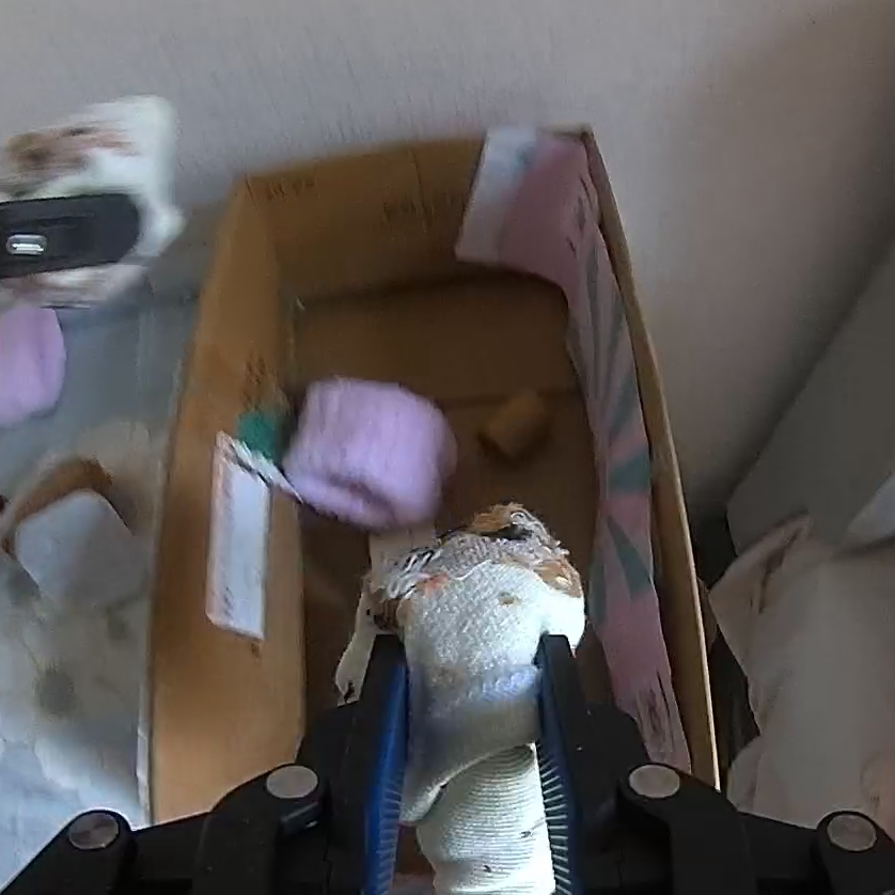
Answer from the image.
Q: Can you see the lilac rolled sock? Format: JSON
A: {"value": true}
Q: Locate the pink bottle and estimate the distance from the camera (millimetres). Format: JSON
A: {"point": null, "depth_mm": null}
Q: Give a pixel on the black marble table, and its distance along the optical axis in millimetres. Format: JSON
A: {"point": null, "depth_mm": null}
